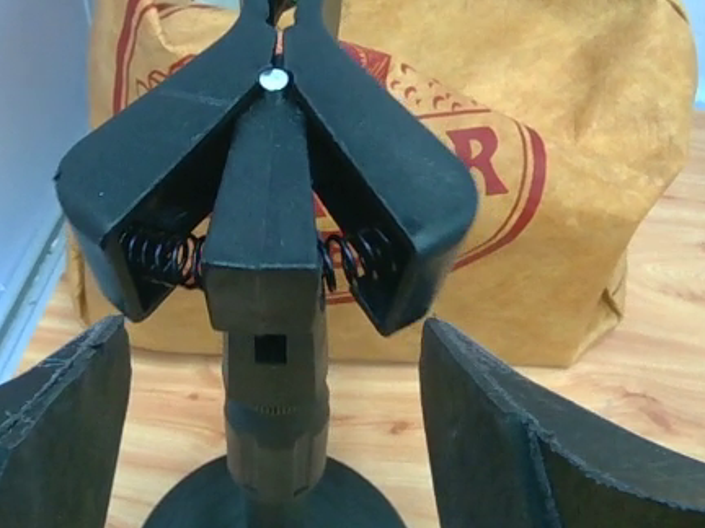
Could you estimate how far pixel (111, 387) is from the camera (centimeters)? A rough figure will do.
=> 12cm
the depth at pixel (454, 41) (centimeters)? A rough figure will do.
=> 33cm
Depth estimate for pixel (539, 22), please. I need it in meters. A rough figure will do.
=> 0.33m
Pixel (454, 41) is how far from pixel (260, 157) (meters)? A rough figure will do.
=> 0.27m
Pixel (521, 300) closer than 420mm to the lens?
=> yes
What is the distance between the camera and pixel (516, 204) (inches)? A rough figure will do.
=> 10in
